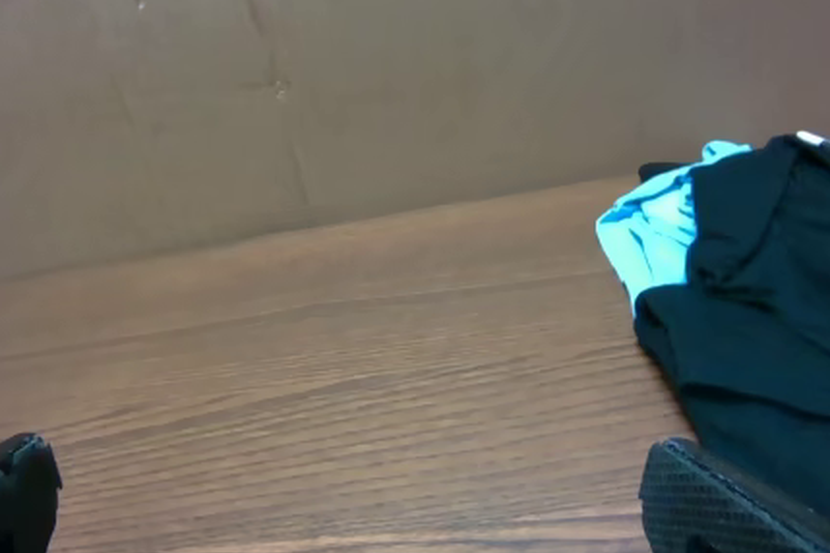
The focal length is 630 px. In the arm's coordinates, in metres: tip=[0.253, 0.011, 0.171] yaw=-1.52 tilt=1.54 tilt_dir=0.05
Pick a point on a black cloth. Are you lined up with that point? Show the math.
Black cloth: pixel (807, 341)
Going straight down, the gripper lands: below the picture
Gap right in the picture ≈ 0.208 m
Gap up in the picture ≈ 0.195 m
Picture right, in the arm's axes = (cos(yaw), sin(yaw)) = (cos(-1.52), sin(-1.52)) = (0.051, -0.999)
Picture up, in the arm's axes = (-sin(yaw), cos(yaw)) = (0.999, 0.051)
Move = gap right × picture right + gap up × picture up = 0.208 × (0.051, -0.999) + 0.195 × (0.999, 0.051) = (0.205, -0.198) m
New position = tip + move = (0.253, 0.011) + (0.205, -0.198) = (0.458, -0.187) m
Length of the move = √(0.205² + (-0.198)²) = 0.285 m
Lined up (within 0.02 m)? 0.285 ≥ 0.02, so no
